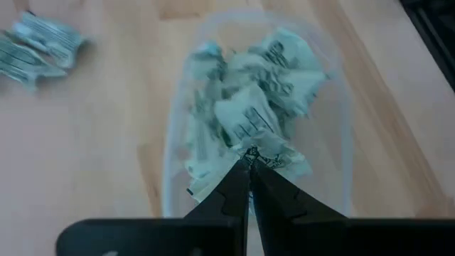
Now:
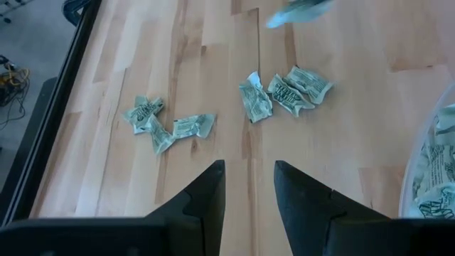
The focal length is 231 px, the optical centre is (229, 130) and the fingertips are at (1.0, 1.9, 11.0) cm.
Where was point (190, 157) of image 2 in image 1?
out of view
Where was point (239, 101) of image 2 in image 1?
out of view
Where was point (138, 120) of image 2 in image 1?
out of view
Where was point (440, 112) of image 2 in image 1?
[191, 58]
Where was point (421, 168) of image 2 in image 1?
[191, 130]
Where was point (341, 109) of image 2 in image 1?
[100, 72]
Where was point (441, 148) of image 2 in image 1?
[204, 103]
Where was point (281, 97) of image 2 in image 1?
[1, 62]
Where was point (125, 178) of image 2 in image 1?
out of view
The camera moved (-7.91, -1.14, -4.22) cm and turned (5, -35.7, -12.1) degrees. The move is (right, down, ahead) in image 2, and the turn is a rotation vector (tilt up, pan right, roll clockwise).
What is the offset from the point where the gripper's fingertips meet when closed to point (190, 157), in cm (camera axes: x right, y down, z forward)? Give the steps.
Match in image 1: out of view, so can't triangulate
Estimated depth ≈ 27.4 cm
Right of the camera = (x - centre x) * depth / focal length = (190 - 229) * 27.4 / 231 = -4.6 cm
Down from the camera = (y - centre y) * depth / focal length = (157 - 130) * 27.4 / 231 = 3.2 cm
Offset = (right, down, depth) - fingertips = (-4.6, 3.2, 27.4) - (1.0, 1.9, 11.0) = (-5.6, 1.3, 16.4) cm
Would the fingertips close on that exact spot? no
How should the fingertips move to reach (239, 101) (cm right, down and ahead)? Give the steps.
Match in image 1: out of view, so can't triangulate
Estimated depth ≈ 27.7 cm
Right of the camera = (x - centre x) * depth / focal length = (239 - 229) * 27.7 / 231 = 1.2 cm
Down from the camera = (y - centre y) * depth / focal length = (101 - 130) * 27.7 / 231 = -3.5 cm
Offset = (right, down, depth) - fingertips = (1.2, -3.5, 27.7) - (1.0, 1.9, 11.0) = (0.2, -5.4, 16.7) cm
Would the fingertips close on that exact spot? no
